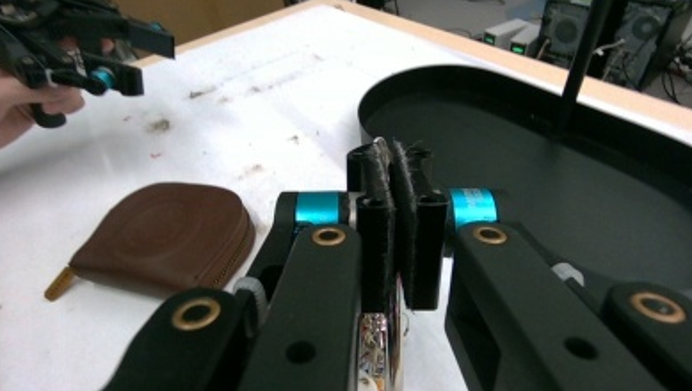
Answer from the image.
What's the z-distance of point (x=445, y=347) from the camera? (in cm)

That's 21.3 cm.

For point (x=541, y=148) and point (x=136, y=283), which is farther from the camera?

Point (x=541, y=148), it's more distant.

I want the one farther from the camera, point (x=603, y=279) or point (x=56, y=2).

Point (x=56, y=2) is farther.

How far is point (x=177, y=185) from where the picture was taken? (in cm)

Approximately 29.7 cm.

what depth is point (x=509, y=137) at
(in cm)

It's about 33.9 cm away.

